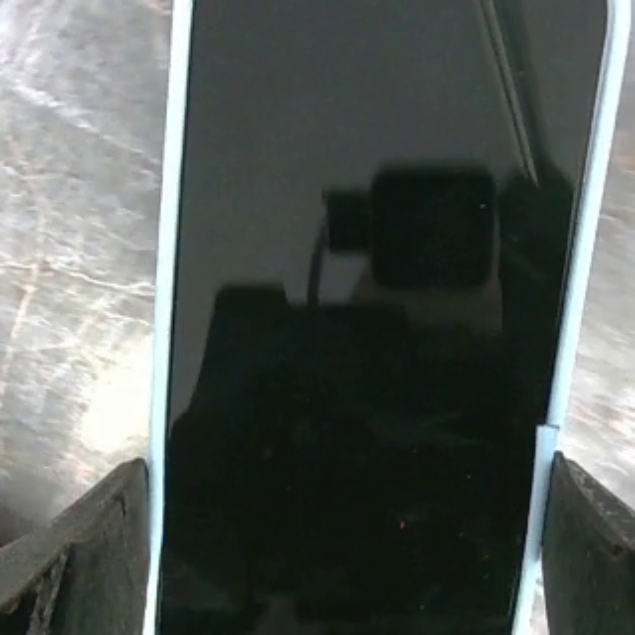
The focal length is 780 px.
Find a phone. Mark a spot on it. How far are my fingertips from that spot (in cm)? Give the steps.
Where the fingertips would meet: at (356, 481), depth ≈ 14.9 cm
Phone: at (395, 82), depth ≈ 12.8 cm
Ahead = object depth - fingertip depth = 12.8 - 14.9 = -2.1 cm
Right of the fingertips ≈ 0.7 cm
Down from the fingertips ≈ -6.8 cm
Distance = √(ahead² + right² + down²) = √((-2.1)² + 0.7² + (-6.8)²) = 7.2 cm
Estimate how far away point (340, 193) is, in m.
0.131
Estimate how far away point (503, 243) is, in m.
0.134
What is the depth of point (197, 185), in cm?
13.1
